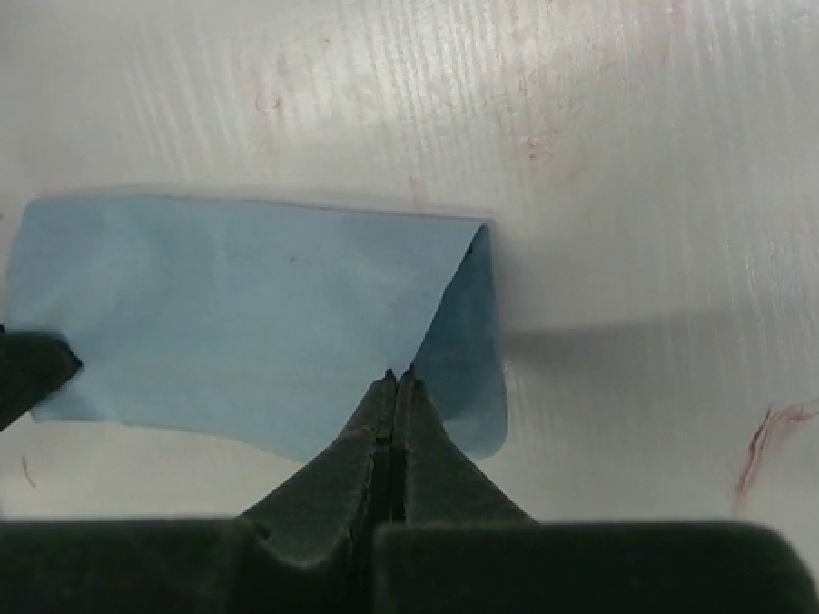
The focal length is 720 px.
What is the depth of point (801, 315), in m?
0.136
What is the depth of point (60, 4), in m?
0.184
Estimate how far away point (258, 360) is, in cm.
17.9
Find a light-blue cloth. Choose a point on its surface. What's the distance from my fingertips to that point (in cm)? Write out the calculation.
Where the fingertips would meet: at (400, 396), depth ≈ 14.9 cm
Light-blue cloth: at (240, 320), depth ≈ 17.9 cm
Ahead = object depth − fingertip depth = 17.9 − 14.9 = 3.0 cm
Right of the fingertips ≈ -4.1 cm
Down from the fingertips ≈ -1.5 cm
Total distance = √(ahead² + right² + down²) = √(3.0² + (-4.1)² + (-1.5)²) = 5.3 cm
